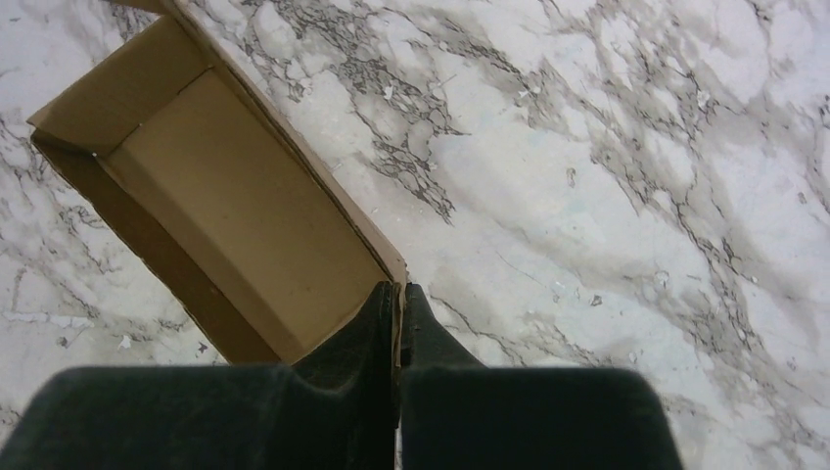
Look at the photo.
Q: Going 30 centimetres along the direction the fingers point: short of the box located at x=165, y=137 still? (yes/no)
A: No
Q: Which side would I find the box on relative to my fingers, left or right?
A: Left
